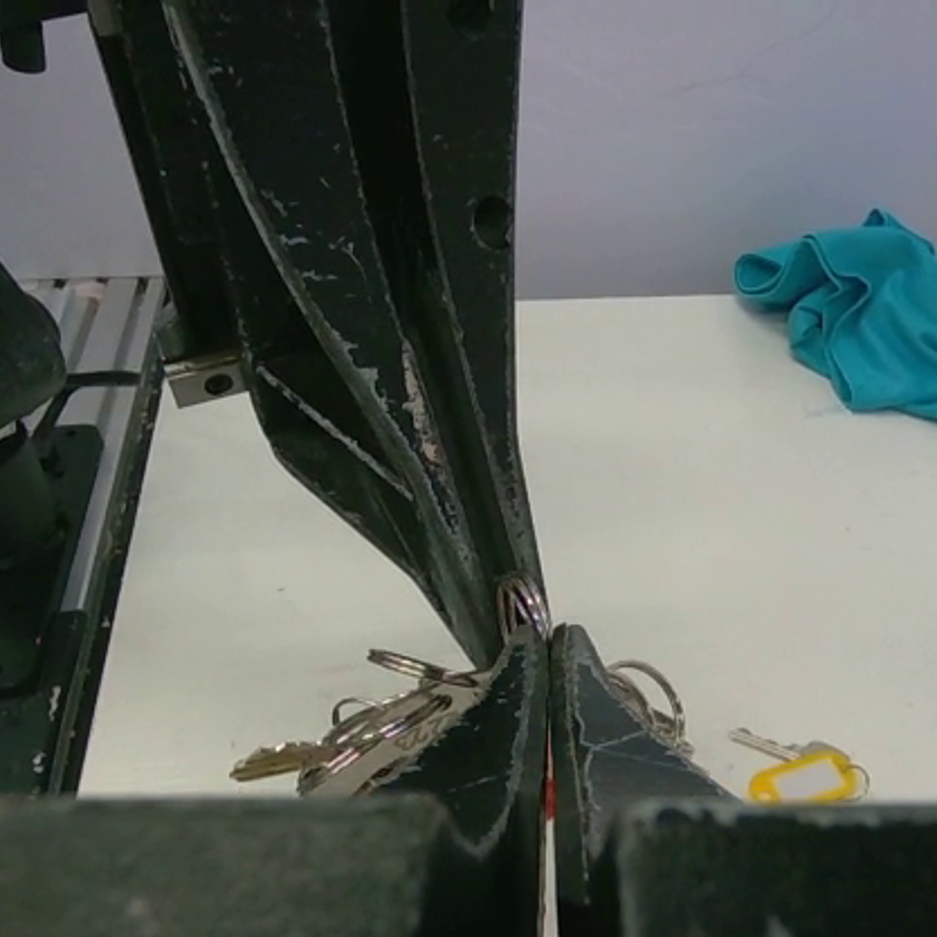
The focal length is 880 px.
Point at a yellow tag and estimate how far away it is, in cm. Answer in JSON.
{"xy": [821, 776], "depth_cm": 37.5}
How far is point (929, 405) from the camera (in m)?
0.59
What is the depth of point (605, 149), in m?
0.67
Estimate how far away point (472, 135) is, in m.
0.14
